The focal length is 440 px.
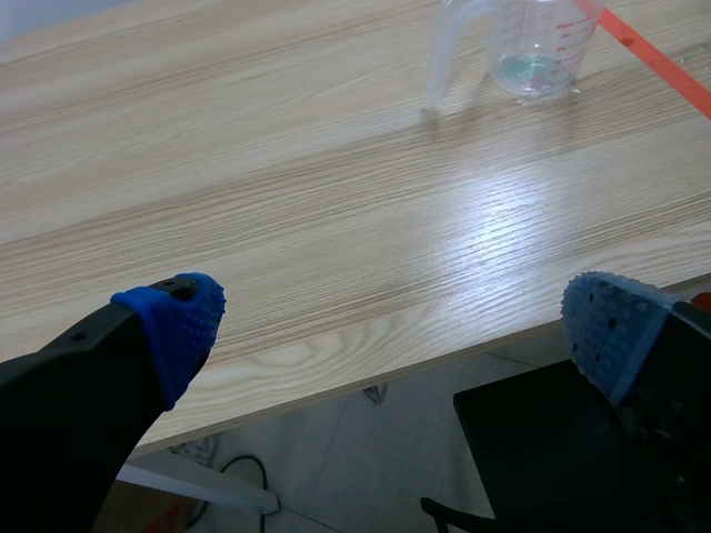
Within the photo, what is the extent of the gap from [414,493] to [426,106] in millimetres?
751

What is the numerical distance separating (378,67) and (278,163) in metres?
0.143

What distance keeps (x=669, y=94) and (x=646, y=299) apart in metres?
0.346

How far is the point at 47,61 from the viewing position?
1.667 ft

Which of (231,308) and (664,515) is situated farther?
(664,515)

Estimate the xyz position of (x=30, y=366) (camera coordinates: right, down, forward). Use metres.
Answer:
(-0.048, 0.013, 0.063)

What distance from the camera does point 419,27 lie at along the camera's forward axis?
0.437 metres

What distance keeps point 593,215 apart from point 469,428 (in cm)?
26.1

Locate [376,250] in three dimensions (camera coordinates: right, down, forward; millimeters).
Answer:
(12, -17, 301)

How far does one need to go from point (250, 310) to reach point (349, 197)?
112mm

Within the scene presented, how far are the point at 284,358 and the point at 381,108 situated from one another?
23.4cm

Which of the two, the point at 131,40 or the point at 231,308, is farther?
the point at 131,40

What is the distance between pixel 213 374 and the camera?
0.884 ft

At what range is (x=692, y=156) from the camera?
0.305m

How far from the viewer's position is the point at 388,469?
0.883m

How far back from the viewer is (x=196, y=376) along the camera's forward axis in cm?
26.9

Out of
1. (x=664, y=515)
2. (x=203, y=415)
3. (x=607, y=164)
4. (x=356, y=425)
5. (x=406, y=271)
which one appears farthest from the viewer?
(x=356, y=425)

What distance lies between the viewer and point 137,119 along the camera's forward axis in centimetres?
42.4

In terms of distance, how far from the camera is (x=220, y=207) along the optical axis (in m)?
0.345

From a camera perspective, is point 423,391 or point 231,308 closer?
point 231,308

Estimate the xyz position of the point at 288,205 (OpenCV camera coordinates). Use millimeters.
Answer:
(-54, -53, 335)

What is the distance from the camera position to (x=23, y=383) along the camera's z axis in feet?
0.201

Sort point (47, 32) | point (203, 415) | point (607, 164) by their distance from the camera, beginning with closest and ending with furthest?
1. point (203, 415)
2. point (607, 164)
3. point (47, 32)
